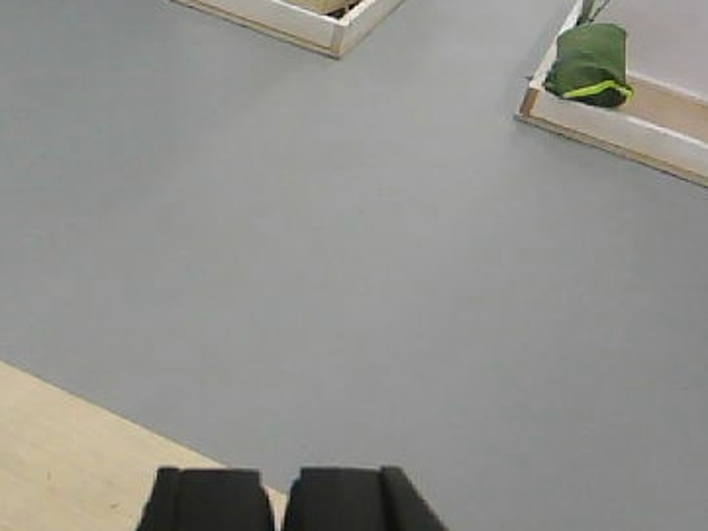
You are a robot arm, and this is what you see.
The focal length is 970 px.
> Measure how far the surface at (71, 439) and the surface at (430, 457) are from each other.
Close to 55 centimetres.
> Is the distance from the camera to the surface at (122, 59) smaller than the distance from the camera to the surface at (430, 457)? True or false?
False
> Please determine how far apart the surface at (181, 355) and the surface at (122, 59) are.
My estimate is 109 centimetres.
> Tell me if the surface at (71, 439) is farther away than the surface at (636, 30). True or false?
False
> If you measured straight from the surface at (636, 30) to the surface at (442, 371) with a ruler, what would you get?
Somewhere around 172 centimetres.
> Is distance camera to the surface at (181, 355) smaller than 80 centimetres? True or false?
False
